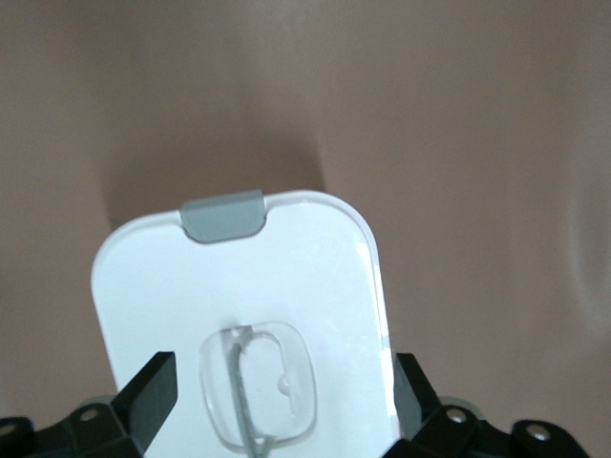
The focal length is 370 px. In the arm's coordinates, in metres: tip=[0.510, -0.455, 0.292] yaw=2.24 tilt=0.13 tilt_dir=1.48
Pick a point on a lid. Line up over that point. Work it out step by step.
Lid: pixel (265, 307)
Where the gripper would land: (279, 278)
Gap right in the image: about -0.012 m
Gap up in the image: about -0.025 m
Image right, in the arm's axes = (cos(yaw), sin(yaw)) = (cos(2.24), sin(2.24)) = (-0.620, 0.784)
Image up, in the arm's axes = (-sin(yaw), cos(yaw)) = (-0.784, -0.620)
Move = gap right * image right + gap up * image up = -0.012 * (-0.620, 0.784) + (-0.025) * (-0.784, -0.620) = (0.027, 0.006) m
Goal = tip + move = (0.510, -0.455) + (0.027, 0.006) = (0.537, -0.449) m
Length of the move = sqrt(0.027^2 + 0.006^2) = 0.028 m
Already lined up (within 0.02 m)? 0.028 >= 0.02, so no
